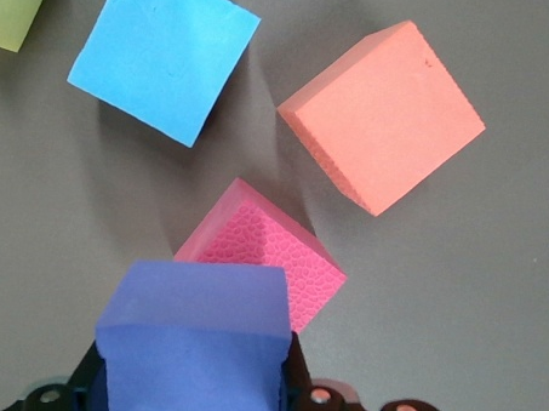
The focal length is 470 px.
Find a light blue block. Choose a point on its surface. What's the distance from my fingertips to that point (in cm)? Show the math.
Where the fingertips would meet: at (197, 371), depth ≈ 16.4 cm
Light blue block: at (165, 46), depth ≈ 19.3 cm
Ahead = object depth - fingertip depth = 19.3 - 16.4 = 2.9 cm
Right of the fingertips ≈ -1.5 cm
Down from the fingertips ≈ -12.3 cm
Straight-line distance = √(ahead² + right² + down²) = √(2.9² + (-1.5)² + (-12.3)²) = 12.7 cm
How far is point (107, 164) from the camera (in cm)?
26.0
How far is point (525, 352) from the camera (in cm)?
29.0
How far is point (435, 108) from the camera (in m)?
0.201
